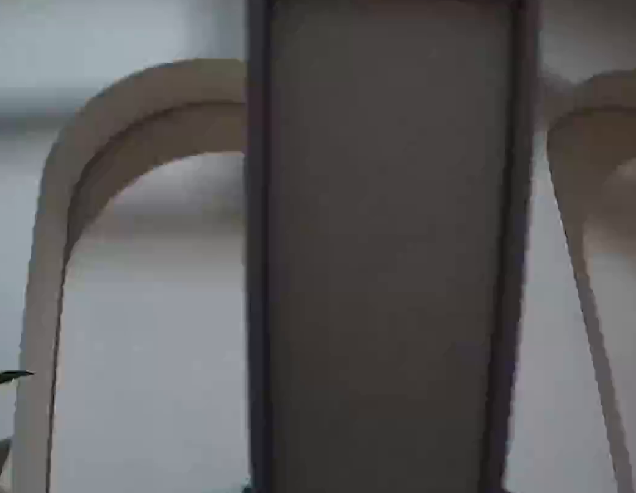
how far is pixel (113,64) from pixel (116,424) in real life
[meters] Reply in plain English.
The actual distance between pixel (116,424) and pixel (113,64) is close to 0.940 meters.

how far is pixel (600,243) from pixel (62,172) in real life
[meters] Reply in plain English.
The actual distance between pixel (62,172) and pixel (600,243) is close to 1.514 meters.

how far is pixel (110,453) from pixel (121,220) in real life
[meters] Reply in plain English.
The actual distance between pixel (121,220) and pixel (110,453) is close to 0.622 meters.

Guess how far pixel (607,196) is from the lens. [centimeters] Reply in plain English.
Pixel (607,196) has a depth from the camera of 176.1 centimeters.

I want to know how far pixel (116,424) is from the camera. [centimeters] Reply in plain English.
The depth of pixel (116,424) is 140.0 centimeters.

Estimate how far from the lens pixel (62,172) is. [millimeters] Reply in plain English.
Pixel (62,172) lies at roughly 1583 millimeters from the camera.

